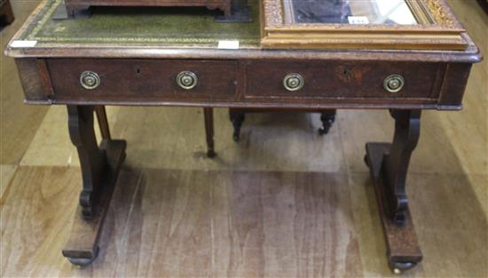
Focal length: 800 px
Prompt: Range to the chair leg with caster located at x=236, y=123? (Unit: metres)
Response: 2.644

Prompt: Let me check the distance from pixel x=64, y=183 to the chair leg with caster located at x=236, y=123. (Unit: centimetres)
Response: 58.8

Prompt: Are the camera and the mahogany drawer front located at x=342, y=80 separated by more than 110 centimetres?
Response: Yes

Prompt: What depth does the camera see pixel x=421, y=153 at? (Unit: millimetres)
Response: 2632

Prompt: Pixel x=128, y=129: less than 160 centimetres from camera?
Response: No

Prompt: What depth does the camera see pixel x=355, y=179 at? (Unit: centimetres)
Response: 252.3

